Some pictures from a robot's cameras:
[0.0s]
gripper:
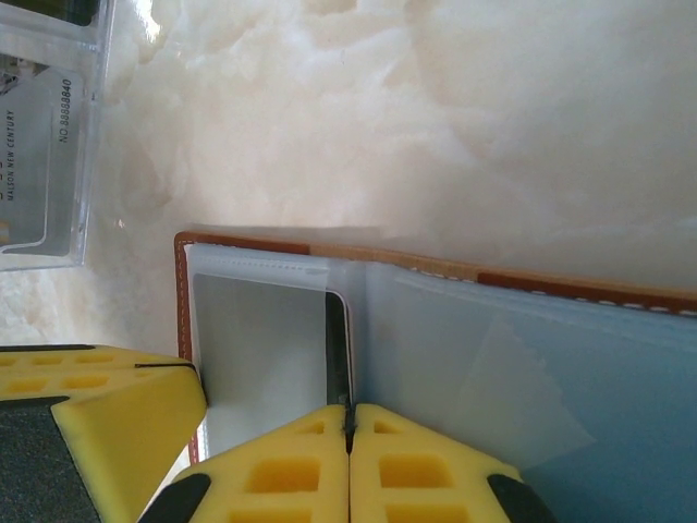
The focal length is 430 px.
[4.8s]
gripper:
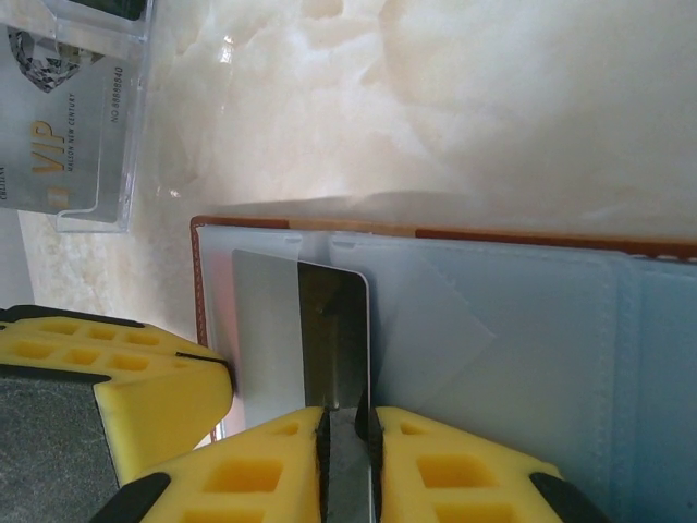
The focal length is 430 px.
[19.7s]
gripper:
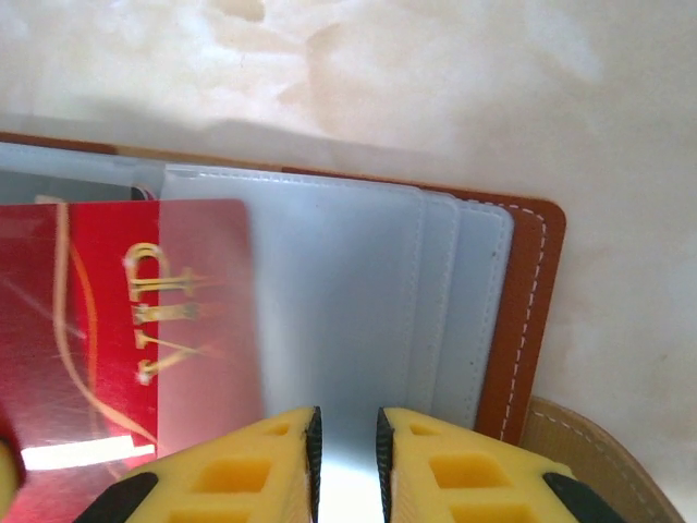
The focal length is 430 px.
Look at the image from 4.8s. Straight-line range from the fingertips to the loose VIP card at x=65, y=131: 18.3 centimeters.
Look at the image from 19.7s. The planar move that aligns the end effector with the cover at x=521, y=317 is 3.4 centimeters right and 2.6 centimeters up.
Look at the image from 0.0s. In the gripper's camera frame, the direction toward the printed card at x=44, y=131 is up.
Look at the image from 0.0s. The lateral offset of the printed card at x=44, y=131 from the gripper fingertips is 11.6 centimeters left.
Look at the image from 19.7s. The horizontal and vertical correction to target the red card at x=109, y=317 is 4.9 centimeters left and 2.6 centimeters up.
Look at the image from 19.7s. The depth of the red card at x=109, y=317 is 8.6 centimeters.
